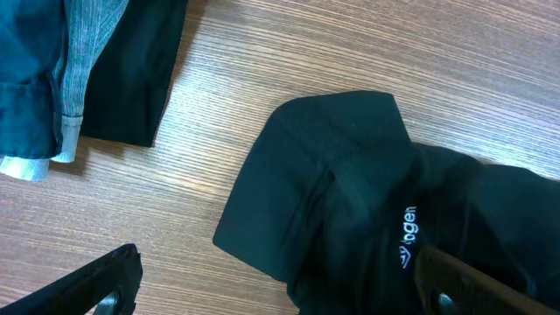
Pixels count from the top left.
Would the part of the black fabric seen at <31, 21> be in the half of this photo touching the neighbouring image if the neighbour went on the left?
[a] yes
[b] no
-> [a]
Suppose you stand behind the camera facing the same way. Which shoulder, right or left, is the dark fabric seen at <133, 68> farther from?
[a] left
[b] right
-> [b]
